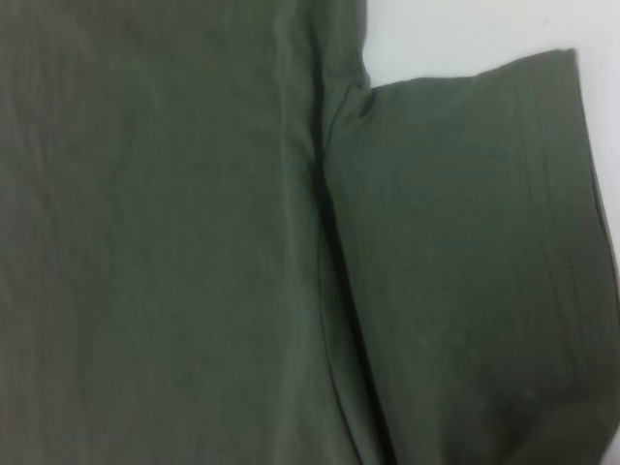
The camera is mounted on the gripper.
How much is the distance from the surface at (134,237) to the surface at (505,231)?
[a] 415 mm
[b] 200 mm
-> [b]
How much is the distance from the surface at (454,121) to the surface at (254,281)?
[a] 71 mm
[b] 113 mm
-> [b]
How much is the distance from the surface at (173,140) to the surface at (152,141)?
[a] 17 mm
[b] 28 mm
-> [a]
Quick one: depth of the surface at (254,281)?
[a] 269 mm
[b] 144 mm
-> [a]
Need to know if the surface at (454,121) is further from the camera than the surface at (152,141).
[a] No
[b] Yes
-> [a]
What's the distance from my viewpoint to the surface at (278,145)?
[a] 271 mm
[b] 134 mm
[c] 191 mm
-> [a]
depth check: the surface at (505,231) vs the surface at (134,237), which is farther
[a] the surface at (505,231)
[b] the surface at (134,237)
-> [b]
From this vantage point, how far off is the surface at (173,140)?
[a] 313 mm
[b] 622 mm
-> [a]
